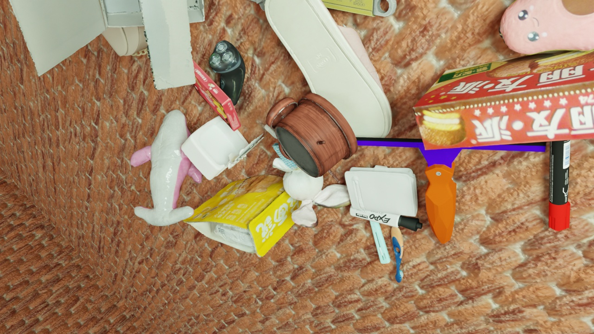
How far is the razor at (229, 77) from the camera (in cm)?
76.8
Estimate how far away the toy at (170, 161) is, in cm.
95.6
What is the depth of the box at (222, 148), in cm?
83.6
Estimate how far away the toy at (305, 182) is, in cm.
77.2
